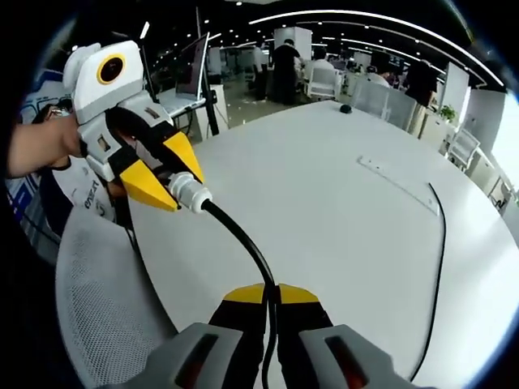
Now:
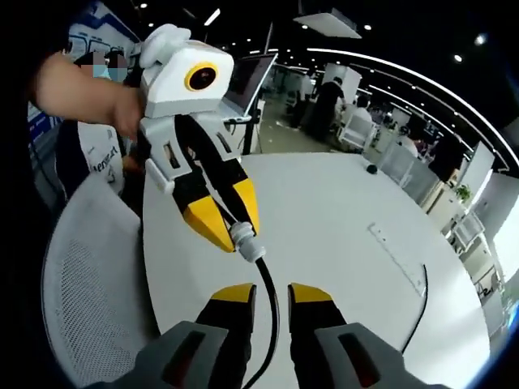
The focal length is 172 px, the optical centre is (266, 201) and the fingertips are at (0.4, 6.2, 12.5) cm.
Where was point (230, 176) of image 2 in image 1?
[160, 135]
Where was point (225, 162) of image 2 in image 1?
[154, 127]
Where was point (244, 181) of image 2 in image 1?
[175, 136]
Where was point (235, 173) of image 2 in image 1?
[165, 133]
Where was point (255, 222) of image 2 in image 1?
[196, 171]
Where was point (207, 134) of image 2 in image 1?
[135, 113]
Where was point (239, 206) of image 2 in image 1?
[174, 160]
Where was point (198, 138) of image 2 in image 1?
[132, 121]
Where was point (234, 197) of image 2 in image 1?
[168, 154]
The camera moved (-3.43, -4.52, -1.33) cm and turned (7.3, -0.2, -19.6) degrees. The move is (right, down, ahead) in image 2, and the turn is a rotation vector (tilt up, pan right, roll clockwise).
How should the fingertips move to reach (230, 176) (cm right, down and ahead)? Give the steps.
Match in image 1: (160, 135)
Lens distortion: too large to triangulate
Estimated depth ~ 13.6 cm
Right of the camera = (x - centre x) * depth / focal length = (230 - 266) * 13.6 / 172 = -2.8 cm
Down from the camera = (y - centre y) * depth / focal length = (176 - 201) * 13.6 / 172 = -2.0 cm
From the fingertips = (right, down, depth) - fingertips = (-2.8, -2.0, 13.6) - (0.4, 6.2, 12.5) = (-3.2, -8.2, 1.1) cm
If I closed now, would that point be between the fingertips? no
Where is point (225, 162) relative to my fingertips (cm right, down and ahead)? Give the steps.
Match in image 1: (154, 127)
Lens distortion: too large to triangulate
Estimated depth ~ 13.8 cm
Right of the camera ~ -3.4 cm
Down from the camera ~ -3.3 cm
From the fingertips = (right, down, depth) - fingertips = (-3.4, -3.3, 13.8) - (0.4, 6.2, 12.5) = (-3.8, -9.5, 1.3) cm
If I closed now, would that point be between the fingertips? no
